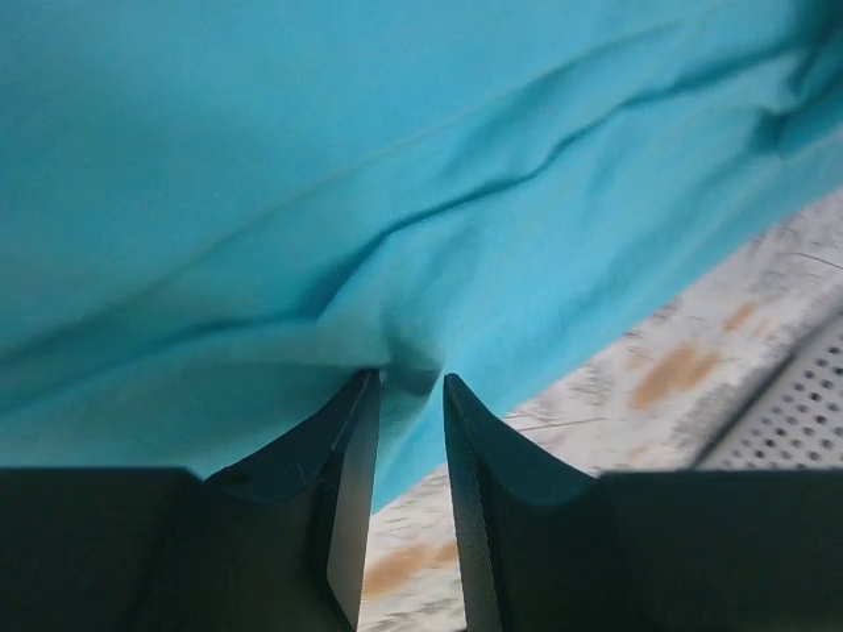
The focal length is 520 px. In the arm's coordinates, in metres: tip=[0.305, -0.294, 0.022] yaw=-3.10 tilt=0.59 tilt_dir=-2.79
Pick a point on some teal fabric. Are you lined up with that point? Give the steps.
Teal fabric: at (265, 198)
Spot straight below the gripper: (393, 367)
Gap right in the image: about -0.027 m
Gap up in the image: about 0.060 m
Image right, in the arm's axes = (cos(yaw), sin(yaw)) = (cos(-3.10), sin(-3.10)) = (-0.999, -0.042)
Image up, in the arm's axes = (-sin(yaw), cos(yaw)) = (0.042, -0.999)
Move = gap right * image right + gap up * image up = -0.027 * (-0.999, -0.042) + 0.060 * (0.042, -0.999) = (0.029, -0.059) m
Goal = tip + move = (0.305, -0.294) + (0.029, -0.059) = (0.334, -0.353) m
Length of the move = sqrt(0.029^2 + (-0.059)^2) = 0.066 m
Lined up (within 0.02 m)? 0.066 >= 0.02, so no
